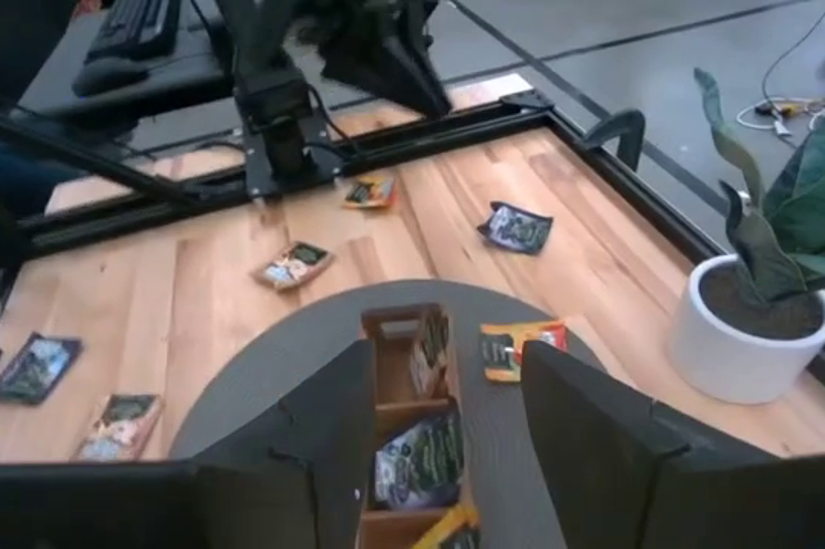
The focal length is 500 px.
**Question:** In this wrist-cam shot, is the white pot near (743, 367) on the left or the right side of the fingers?
A: left B: right
**Answer:** B

**Question:** What's the forward offset of the white pot from the fingertips along the tool axis?
A: 8.4 inches B: 12.6 inches
**Answer:** A

